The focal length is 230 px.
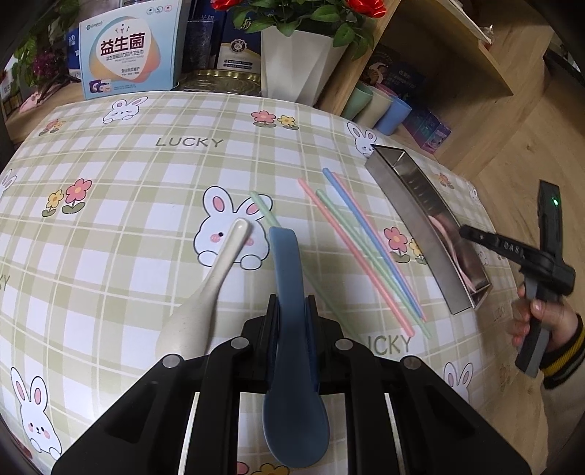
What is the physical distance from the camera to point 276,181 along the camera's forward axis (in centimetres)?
26.3

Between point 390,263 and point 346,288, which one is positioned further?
point 390,263

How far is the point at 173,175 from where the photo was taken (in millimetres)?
223

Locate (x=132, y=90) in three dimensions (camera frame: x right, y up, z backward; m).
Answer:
(-0.373, 0.359, -0.335)

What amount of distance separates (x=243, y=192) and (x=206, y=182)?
4.4 cm

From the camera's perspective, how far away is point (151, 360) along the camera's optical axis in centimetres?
13.1

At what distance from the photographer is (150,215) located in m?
0.19

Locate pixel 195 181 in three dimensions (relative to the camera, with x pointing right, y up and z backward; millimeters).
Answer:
(-107, 69, -229)

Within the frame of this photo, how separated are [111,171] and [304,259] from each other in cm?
25.4

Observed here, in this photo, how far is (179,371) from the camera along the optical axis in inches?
2.42

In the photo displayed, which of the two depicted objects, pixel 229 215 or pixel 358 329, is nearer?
pixel 358 329

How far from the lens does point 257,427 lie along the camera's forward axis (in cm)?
12.9

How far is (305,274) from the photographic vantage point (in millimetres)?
211

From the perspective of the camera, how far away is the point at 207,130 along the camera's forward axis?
279 mm

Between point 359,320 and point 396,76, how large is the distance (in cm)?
74.4

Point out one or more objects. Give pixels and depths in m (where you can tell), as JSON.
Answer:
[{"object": "dark blue spoon", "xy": [293, 365], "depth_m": 0.097}, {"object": "cream spoon", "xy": [205, 292], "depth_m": 0.173}, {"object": "white flower pot", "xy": [300, 62], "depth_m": 0.305}, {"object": "checked bunny tablecloth", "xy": [146, 164], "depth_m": 0.220}, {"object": "box", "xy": [128, 51]}, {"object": "round tin", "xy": [219, 80], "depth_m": 0.440}]

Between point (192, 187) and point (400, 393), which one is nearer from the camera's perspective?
point (400, 393)

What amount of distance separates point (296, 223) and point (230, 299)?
10.7 centimetres
